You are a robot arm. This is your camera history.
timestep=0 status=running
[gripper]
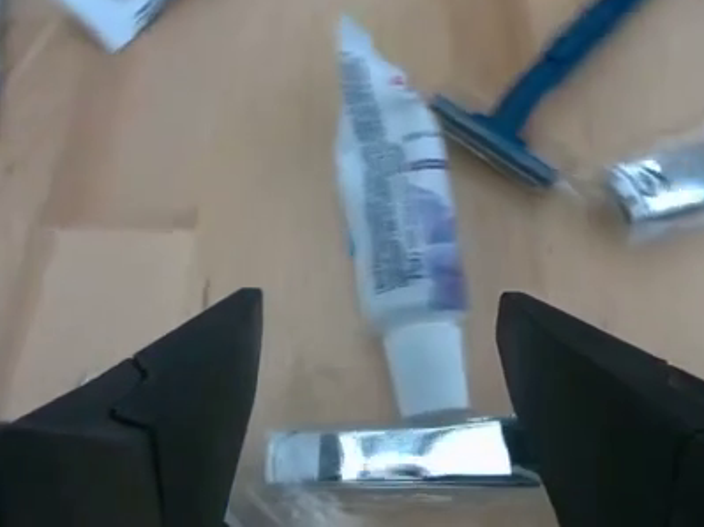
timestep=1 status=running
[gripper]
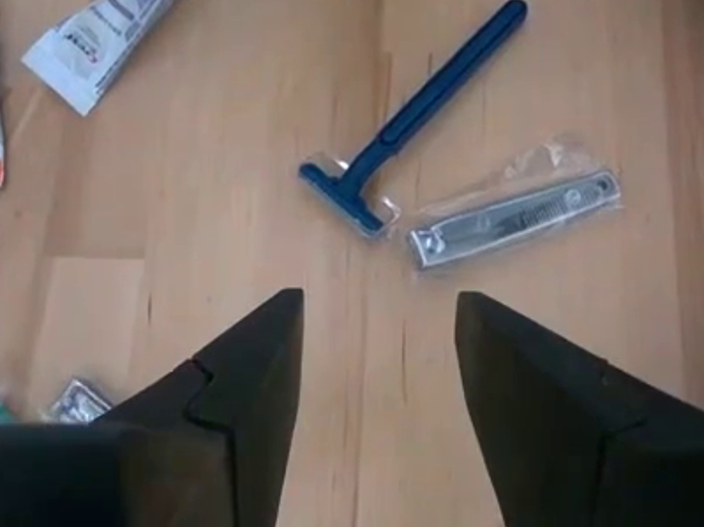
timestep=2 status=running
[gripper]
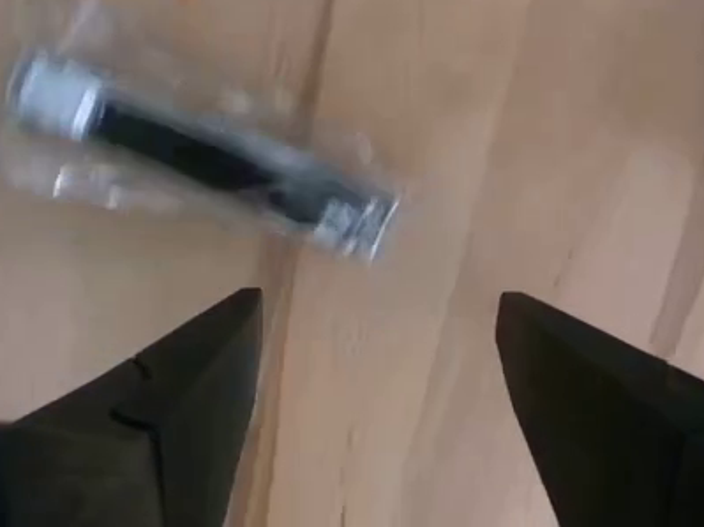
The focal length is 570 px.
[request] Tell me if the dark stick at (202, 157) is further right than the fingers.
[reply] No
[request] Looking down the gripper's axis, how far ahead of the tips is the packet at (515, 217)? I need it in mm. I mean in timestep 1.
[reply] Roughly 97 millimeters
